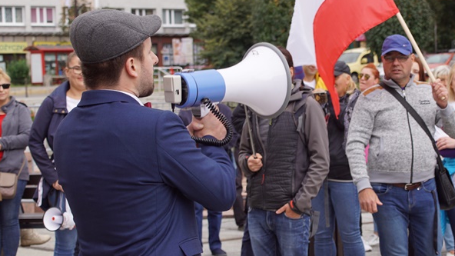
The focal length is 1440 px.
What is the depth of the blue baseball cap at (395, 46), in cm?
829.6
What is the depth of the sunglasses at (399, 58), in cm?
830.0
